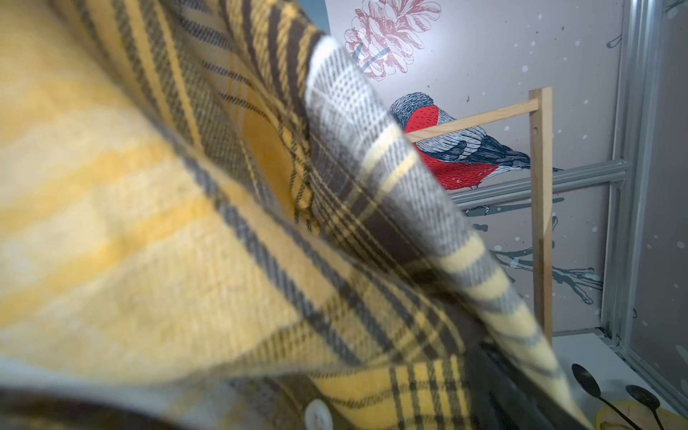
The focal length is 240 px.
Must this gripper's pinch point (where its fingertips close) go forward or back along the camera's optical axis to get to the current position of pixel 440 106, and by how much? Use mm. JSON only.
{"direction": "forward", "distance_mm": 486}

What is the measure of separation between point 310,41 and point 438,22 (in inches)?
24.42

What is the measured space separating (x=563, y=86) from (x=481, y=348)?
714 mm

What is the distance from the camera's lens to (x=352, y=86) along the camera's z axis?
0.202 ft

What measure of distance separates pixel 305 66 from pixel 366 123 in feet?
0.073

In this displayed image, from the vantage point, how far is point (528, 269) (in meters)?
0.680

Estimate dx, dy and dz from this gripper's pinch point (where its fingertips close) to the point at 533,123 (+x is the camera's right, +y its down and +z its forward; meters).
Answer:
(0.244, -0.158, 0.216)

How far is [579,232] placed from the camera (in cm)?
63.4

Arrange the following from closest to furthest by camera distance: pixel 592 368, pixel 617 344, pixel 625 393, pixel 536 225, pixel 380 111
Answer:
1. pixel 380 111
2. pixel 536 225
3. pixel 625 393
4. pixel 592 368
5. pixel 617 344

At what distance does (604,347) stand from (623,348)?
73 mm

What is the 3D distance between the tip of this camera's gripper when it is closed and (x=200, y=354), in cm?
5.8

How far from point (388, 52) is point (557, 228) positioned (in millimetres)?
610

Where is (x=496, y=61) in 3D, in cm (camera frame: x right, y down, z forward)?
(34.0, -31.5, 53.7)

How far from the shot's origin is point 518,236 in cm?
66.2

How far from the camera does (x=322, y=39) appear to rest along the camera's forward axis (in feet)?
0.204

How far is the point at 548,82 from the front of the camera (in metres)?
0.537

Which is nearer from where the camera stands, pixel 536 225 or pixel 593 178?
pixel 536 225

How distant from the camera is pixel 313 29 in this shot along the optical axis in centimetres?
6.3

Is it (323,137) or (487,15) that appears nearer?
(323,137)

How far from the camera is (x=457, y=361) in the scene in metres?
0.073

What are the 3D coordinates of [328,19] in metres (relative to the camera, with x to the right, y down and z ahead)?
(-0.036, -0.413, 0.552)

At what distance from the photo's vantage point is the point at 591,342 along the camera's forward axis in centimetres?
61.8

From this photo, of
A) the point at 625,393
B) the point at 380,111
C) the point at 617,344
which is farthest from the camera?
the point at 617,344

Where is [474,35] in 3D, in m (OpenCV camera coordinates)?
(0.284, -0.362, 0.528)

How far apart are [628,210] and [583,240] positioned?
4.45 inches

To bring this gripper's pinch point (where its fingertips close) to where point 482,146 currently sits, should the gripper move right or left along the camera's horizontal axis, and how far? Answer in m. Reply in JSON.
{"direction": "right", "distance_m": 0.340}

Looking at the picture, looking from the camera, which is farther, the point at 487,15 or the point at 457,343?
the point at 487,15
